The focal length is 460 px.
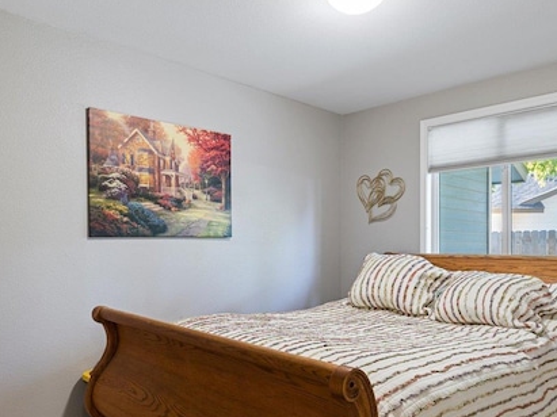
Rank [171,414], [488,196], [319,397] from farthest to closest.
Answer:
[488,196] > [171,414] > [319,397]

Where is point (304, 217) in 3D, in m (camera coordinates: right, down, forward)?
(0.23, 0.08, 3.97)

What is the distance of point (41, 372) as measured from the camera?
2589 millimetres

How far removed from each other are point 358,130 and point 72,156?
7.90ft

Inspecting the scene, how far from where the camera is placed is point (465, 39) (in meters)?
2.71

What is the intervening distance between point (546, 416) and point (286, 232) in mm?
2352

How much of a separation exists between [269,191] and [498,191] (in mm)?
1754

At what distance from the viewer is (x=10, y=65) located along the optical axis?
103 inches

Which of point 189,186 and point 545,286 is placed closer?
point 545,286

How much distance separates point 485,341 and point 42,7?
2.73m

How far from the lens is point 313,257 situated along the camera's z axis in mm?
4028

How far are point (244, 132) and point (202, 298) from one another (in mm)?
1283

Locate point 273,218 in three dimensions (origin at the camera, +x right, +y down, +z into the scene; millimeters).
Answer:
(-37, 89, 3737)

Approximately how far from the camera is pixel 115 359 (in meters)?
2.22

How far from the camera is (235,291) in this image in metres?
3.45

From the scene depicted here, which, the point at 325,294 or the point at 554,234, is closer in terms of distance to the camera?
the point at 554,234

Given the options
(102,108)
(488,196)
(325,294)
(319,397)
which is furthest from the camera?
(325,294)

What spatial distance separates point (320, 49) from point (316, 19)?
1.27ft

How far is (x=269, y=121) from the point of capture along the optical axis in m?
3.78

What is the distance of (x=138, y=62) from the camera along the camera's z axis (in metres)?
3.07

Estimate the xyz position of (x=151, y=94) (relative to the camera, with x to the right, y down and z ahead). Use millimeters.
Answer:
(-803, -721, 3106)

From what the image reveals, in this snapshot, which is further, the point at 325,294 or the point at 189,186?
the point at 325,294

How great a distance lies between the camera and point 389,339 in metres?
2.05
